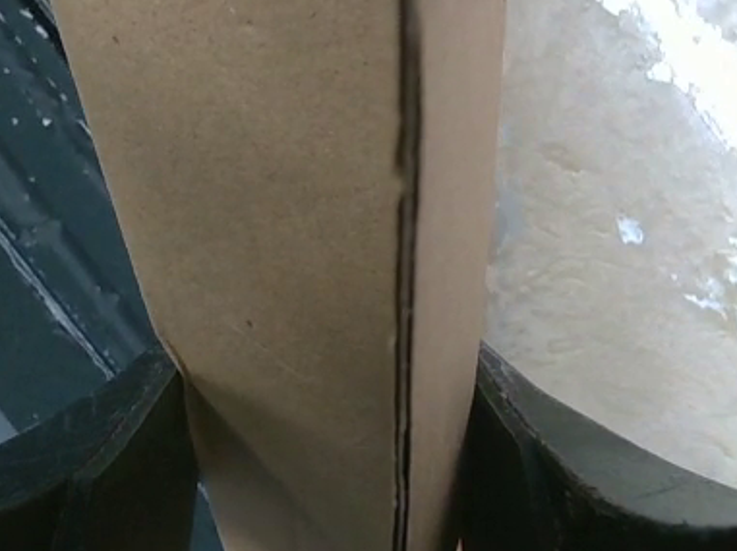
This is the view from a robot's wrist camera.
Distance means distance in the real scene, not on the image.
| line length the spot at pixel (726, 64) to the spot at pixel (161, 279) | 187 mm |
| line length the spot at pixel (182, 546) to the spot at pixel (233, 238) | 50 mm |
| line length the spot at pixel (728, 387) to the spot at pixel (29, 308) | 240 mm |
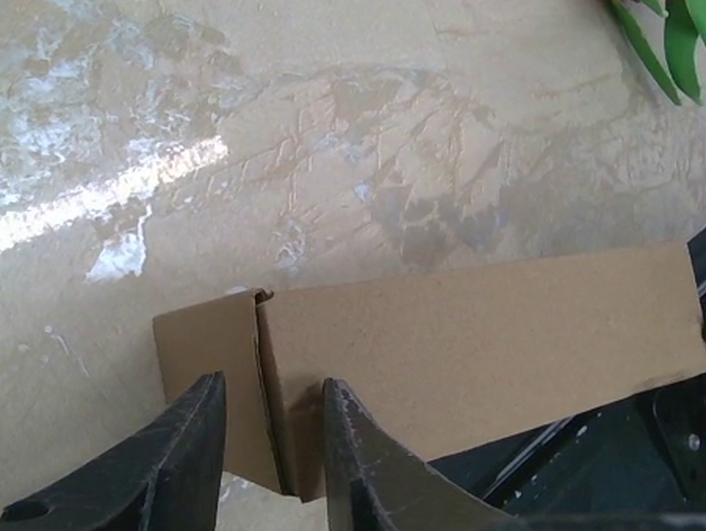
| line length the spot at pixel (66, 494) to the spot at pixel (482, 5) | 327 mm |
| line length the spot at pixel (457, 28) to the spot at pixel (587, 256) | 165 mm |
| line length the spot at pixel (284, 22) to the spot at pixel (64, 390) | 176 mm |
